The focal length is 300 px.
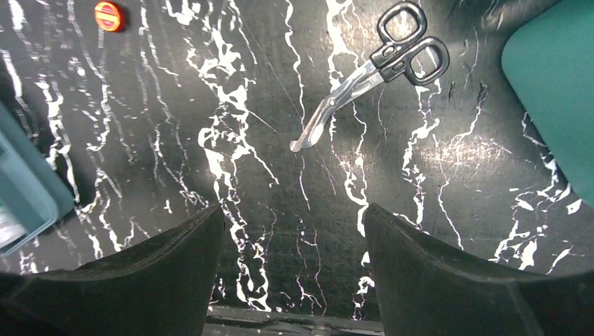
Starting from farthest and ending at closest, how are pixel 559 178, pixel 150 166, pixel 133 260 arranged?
pixel 150 166, pixel 559 178, pixel 133 260

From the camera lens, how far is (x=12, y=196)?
0.375 metres

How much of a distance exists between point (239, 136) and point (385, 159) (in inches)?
5.29

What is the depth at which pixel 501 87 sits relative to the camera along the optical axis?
0.222 meters

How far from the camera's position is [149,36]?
277 mm

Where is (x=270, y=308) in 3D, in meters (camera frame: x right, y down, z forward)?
(-0.031, 0.157, 0.346)

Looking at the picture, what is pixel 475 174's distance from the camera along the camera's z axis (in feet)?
0.807

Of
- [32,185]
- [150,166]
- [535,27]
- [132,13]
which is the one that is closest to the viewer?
[535,27]

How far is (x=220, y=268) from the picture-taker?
34.5 centimetres

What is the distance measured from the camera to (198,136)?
29.8 cm

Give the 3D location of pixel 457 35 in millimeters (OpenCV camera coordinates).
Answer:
(116, -99, 219)

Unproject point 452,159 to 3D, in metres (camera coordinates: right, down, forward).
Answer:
(0.126, -0.010, 0.247)

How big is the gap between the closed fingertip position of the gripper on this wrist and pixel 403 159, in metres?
0.144

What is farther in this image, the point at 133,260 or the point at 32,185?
the point at 32,185

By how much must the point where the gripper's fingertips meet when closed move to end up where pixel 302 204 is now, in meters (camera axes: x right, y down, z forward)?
(0.007, 0.013, 0.144)

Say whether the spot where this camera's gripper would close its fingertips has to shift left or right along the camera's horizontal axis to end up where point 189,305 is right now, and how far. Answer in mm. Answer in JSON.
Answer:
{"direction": "left", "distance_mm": 34}

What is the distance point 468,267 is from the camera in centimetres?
7.3

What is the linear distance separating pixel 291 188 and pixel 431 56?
0.162m

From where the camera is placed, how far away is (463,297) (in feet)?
0.199

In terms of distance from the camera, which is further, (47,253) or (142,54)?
(47,253)

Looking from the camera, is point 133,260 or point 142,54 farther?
point 142,54

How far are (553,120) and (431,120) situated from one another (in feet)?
0.247

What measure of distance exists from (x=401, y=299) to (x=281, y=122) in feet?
0.660

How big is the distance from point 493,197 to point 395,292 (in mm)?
195

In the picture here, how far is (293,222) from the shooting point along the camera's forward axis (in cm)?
30.2

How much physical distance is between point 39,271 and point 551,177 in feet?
2.027

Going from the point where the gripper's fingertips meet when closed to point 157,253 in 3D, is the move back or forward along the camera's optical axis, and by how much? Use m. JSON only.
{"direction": "back", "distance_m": 0.064}
